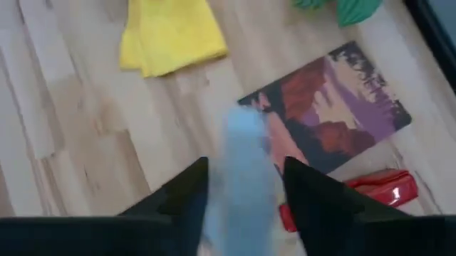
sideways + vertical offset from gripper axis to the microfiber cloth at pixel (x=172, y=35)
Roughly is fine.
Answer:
Move 9 cm to the left and 7 cm up.
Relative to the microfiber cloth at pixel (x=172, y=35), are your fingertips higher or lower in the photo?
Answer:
The fingertips are lower in the photo.
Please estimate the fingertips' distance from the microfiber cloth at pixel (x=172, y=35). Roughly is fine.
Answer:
That's about 30 cm.
